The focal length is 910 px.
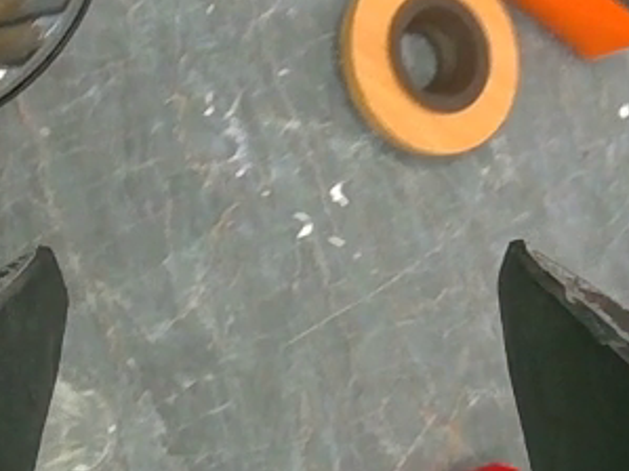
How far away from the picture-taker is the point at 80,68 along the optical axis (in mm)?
381

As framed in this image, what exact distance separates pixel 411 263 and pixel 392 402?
0.224 ft

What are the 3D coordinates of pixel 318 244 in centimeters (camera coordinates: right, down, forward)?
(0.2, 0.4, 43.4)

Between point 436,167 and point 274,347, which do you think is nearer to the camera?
point 274,347

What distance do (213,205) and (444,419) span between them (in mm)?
164

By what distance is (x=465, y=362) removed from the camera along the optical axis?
1.554ft

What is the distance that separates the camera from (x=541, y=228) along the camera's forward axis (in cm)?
50.2

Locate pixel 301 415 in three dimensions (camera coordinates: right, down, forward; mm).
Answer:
(-6, 82, 427)

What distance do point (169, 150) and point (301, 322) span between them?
102mm

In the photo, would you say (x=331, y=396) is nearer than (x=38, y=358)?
No

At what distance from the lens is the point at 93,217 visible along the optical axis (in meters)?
0.382

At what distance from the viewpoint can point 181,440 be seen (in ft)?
1.309

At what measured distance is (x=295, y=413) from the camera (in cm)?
42.6

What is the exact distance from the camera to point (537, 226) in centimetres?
50.0

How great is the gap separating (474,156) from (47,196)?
224mm

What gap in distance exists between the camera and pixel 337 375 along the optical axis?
0.437 metres

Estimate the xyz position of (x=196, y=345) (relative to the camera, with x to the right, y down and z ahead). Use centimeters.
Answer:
(-5.2, 4.8, 40.4)

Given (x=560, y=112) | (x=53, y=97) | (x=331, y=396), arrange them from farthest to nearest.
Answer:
(x=560, y=112), (x=331, y=396), (x=53, y=97)

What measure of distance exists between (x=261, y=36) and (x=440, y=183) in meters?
0.121

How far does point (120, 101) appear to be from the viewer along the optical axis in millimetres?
389

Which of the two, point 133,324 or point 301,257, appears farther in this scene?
point 301,257

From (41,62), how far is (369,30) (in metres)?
0.265

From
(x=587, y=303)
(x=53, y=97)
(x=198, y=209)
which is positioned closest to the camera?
(x=587, y=303)
